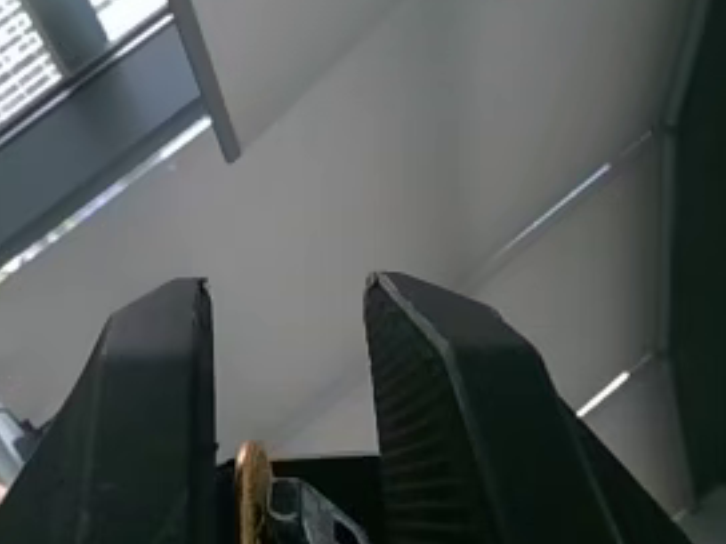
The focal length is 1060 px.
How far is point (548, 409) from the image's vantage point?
76 mm

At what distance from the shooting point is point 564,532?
2.64 inches

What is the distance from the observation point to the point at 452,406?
7.6 cm

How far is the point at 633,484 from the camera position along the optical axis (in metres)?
0.073

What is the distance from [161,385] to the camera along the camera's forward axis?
73 mm

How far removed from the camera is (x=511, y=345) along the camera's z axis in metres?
0.082

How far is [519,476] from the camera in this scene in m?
0.070

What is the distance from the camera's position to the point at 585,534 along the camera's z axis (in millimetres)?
67

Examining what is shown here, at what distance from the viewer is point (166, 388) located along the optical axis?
73mm
